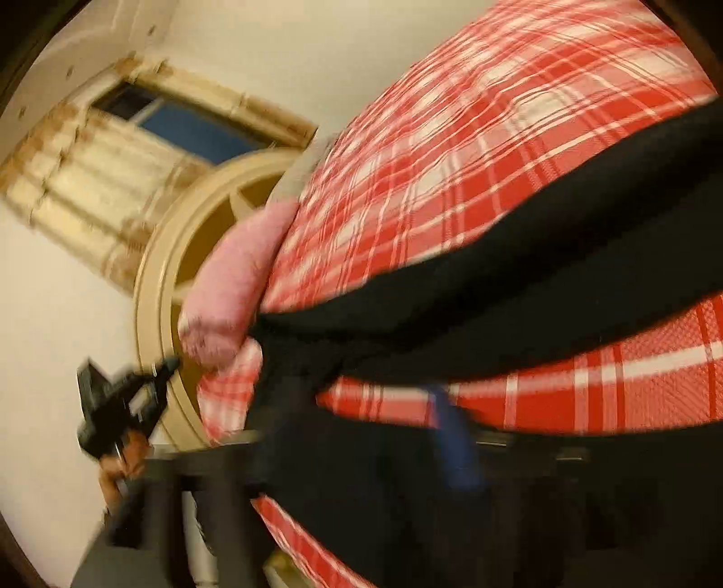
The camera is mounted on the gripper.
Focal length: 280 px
closest to lens, the spot at (330,91) or the spot at (530,102)	The spot at (530,102)
depth to the spot at (577,421)	9.1 cm
the spot at (201,399) depth from viewpoint	85.0 cm
the spot at (530,102) → the spot at (170,307) length	130.2 cm
greater camera distance (the spot at (170,307), the spot at (369,168))	The spot at (170,307)
the spot at (136,214) range from camera	96.0 cm
direct distance the spot at (136,214)–the spot at (330,91)	137.1 cm
